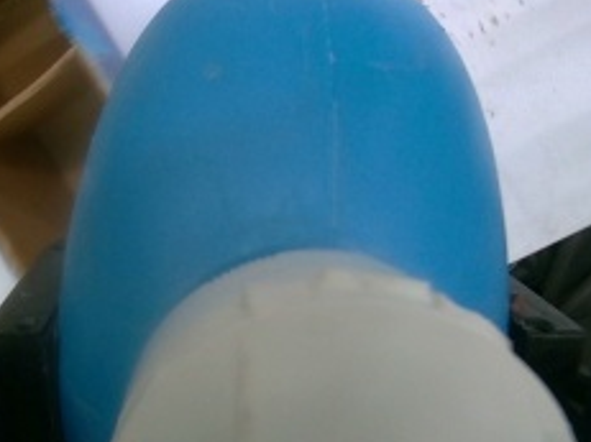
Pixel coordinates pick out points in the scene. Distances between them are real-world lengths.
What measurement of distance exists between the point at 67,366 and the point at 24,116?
0.967 feet

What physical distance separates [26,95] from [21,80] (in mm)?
152

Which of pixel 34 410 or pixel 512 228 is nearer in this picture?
pixel 34 410

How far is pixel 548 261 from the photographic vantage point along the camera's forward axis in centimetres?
67.4

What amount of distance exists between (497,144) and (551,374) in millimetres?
409

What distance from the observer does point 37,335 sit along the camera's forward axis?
0.082m

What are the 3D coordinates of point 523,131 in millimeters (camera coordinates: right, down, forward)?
(177, -71, 478)

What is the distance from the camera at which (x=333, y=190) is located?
0.077m

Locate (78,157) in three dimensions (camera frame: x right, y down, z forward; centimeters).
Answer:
(-17.3, -5.1, 42.3)

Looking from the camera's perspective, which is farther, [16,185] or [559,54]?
[559,54]

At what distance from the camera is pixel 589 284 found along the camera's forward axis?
65.6cm

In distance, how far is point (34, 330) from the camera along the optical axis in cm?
8.2

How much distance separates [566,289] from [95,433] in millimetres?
668

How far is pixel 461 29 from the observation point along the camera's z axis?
1.493 feet

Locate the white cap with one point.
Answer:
(336, 415)

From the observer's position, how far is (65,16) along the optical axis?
0.266m

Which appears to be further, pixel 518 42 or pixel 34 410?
pixel 518 42

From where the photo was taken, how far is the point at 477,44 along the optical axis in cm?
45.9
